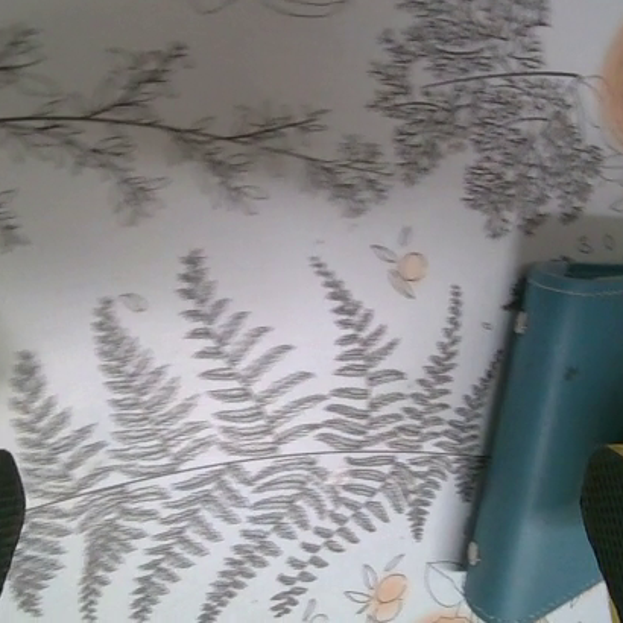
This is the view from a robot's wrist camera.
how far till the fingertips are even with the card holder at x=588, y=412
2.1 inches.
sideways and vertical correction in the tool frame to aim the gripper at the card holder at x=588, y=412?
Right: 3.1 inches, down: 1.3 inches.
